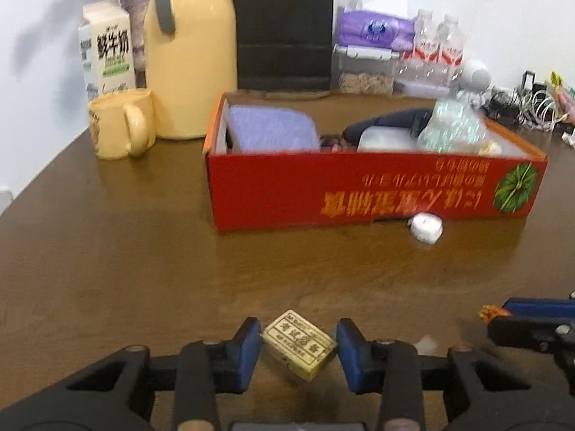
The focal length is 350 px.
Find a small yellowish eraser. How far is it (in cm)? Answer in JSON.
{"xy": [299, 345], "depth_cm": 14.8}
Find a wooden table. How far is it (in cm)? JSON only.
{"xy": [114, 264], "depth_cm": 24.9}
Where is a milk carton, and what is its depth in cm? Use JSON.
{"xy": [110, 52], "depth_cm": 45.0}
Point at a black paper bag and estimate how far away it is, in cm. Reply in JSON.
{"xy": [284, 15], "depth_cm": 52.1}
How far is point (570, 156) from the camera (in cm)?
54.8
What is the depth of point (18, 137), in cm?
63.5
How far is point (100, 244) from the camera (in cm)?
27.0
